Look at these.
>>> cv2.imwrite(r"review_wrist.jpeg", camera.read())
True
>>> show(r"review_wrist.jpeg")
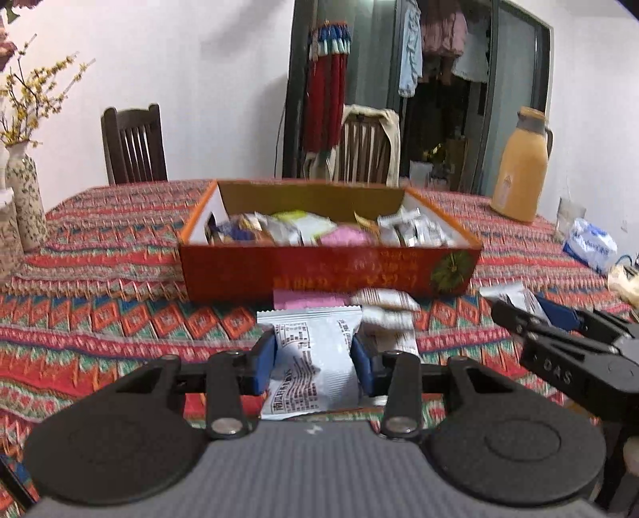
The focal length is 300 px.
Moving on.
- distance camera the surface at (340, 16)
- Around 1554 mm
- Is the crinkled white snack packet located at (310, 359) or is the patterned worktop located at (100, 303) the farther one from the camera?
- The patterned worktop
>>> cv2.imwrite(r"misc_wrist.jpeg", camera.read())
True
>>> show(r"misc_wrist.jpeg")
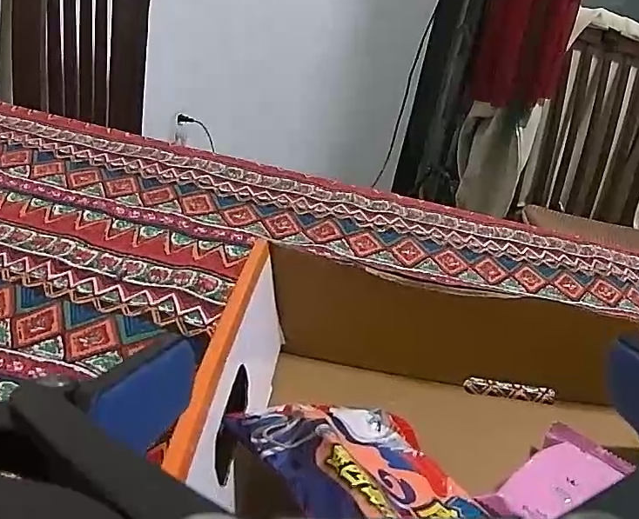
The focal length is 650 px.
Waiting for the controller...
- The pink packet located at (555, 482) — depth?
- Around 288 mm
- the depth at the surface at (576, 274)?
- Around 565 mm
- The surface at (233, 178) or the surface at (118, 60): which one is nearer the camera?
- The surface at (233, 178)
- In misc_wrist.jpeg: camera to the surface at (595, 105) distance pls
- Around 1501 mm
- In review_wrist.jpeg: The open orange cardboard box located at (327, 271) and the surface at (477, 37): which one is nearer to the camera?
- The open orange cardboard box located at (327, 271)
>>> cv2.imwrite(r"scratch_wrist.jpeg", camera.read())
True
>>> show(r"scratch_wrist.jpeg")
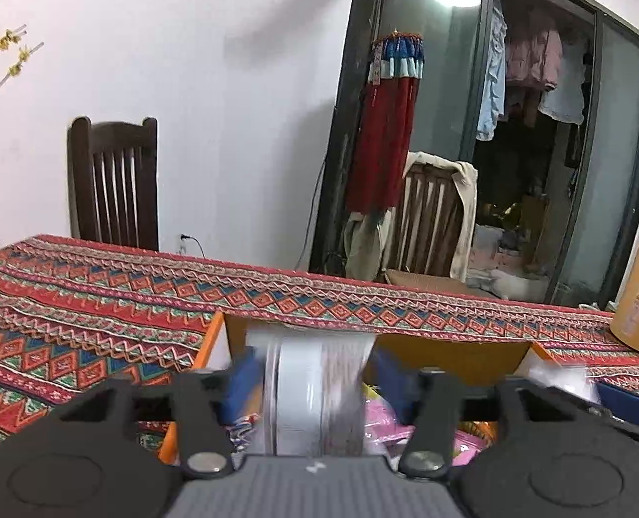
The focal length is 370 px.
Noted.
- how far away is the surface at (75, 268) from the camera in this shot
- Around 483 mm
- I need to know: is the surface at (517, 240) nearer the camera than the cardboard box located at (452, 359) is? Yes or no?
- No
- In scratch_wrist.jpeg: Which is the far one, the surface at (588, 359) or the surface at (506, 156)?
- The surface at (506, 156)
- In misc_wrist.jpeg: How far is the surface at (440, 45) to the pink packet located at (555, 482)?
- Around 1613 mm
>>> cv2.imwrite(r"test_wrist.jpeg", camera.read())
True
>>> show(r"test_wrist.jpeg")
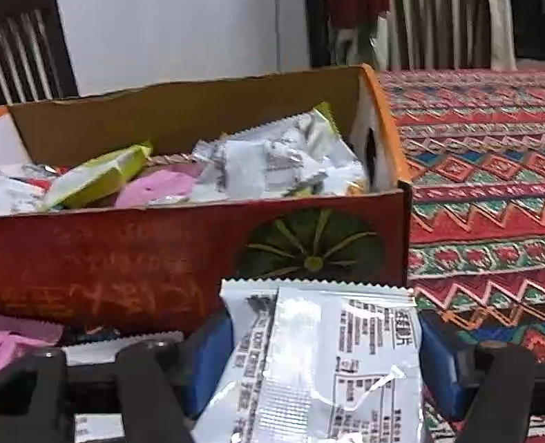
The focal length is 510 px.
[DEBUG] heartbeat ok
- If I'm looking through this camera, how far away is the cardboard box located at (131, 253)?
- Around 207 mm
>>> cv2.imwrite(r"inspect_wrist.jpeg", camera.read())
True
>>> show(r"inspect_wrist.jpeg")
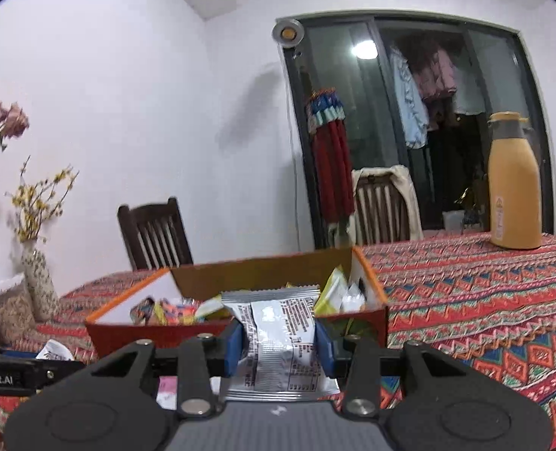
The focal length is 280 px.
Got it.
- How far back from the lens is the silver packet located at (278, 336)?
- Around 126 mm
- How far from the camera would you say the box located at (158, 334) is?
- Around 237 mm
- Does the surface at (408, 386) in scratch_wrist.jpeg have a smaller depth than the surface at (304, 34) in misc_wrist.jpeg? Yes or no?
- Yes
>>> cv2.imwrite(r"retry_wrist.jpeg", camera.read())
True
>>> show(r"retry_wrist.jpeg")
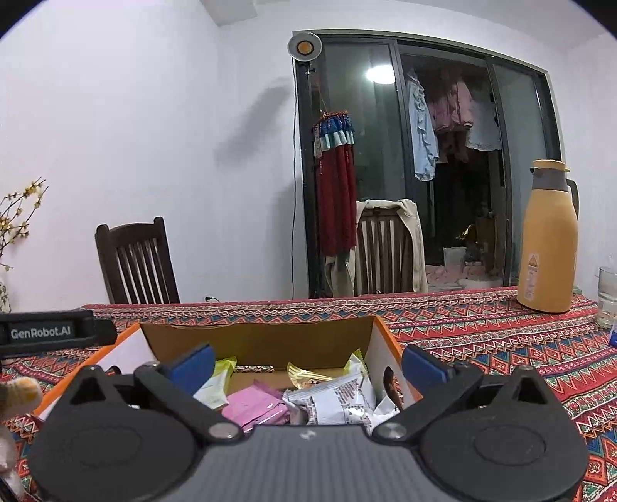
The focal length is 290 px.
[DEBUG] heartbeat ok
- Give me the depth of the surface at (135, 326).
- Around 341 mm
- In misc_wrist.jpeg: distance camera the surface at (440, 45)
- Around 1722 mm
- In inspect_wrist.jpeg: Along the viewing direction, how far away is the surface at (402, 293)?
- Around 385 mm
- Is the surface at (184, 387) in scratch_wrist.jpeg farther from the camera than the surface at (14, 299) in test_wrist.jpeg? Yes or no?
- No
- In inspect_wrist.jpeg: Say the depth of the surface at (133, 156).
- Around 1070 mm
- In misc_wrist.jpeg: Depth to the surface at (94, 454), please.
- Around 80 mm
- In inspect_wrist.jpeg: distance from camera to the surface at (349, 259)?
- Around 429 mm
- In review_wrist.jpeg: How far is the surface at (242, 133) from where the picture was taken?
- Around 1779 mm
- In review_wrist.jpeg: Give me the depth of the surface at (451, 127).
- Around 3445 mm
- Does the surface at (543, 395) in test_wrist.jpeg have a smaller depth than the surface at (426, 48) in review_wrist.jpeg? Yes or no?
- Yes
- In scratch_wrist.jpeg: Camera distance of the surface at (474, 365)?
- Around 349 mm
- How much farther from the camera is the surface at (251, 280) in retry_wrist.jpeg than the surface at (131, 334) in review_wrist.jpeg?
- 1683 mm
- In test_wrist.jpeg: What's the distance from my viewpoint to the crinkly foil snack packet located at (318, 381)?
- Around 119 mm
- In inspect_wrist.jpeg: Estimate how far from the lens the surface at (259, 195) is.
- Around 2009 mm
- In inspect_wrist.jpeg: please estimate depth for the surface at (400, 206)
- Around 1589 mm
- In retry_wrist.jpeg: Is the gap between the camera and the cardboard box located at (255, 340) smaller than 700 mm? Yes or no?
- Yes
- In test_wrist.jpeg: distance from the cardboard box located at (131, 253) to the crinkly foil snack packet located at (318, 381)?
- Around 115 mm
